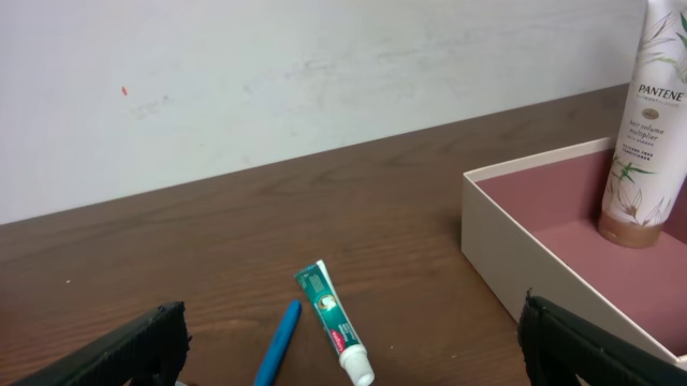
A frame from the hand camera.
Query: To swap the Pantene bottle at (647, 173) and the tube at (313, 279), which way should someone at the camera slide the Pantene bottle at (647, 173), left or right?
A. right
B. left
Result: B
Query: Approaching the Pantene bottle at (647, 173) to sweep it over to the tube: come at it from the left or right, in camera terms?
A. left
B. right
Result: B
